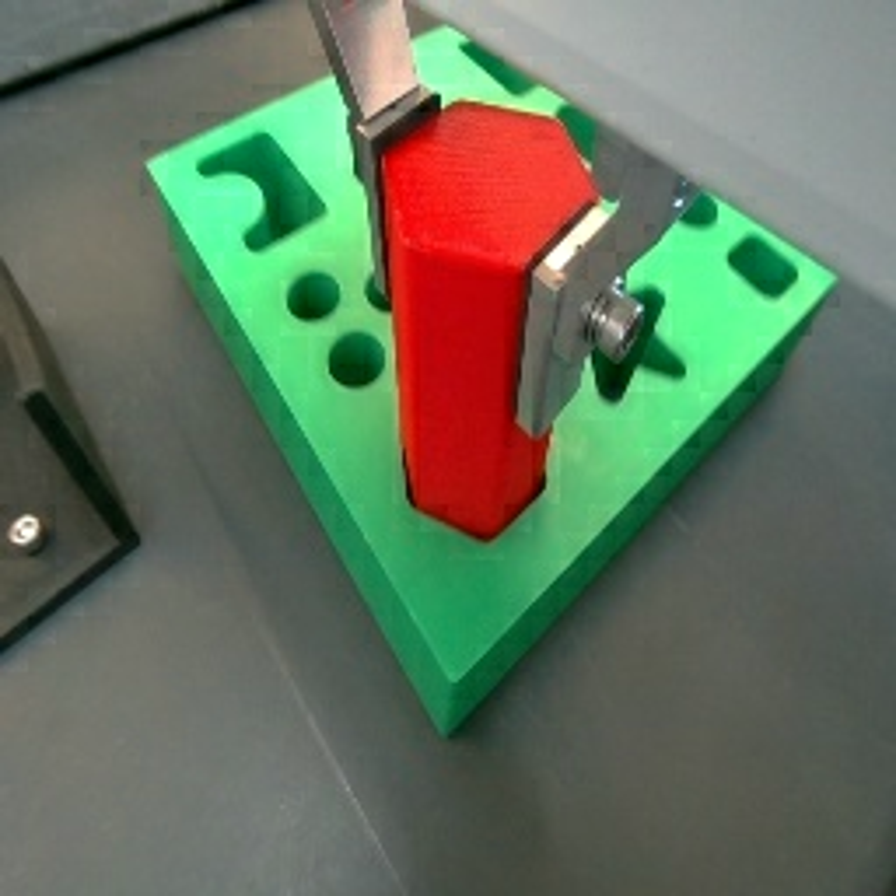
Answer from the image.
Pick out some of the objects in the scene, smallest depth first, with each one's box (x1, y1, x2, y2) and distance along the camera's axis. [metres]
- green shape sorting board: [150, 28, 833, 735], 0.220 m
- black plastic part: [0, 262, 140, 651], 0.230 m

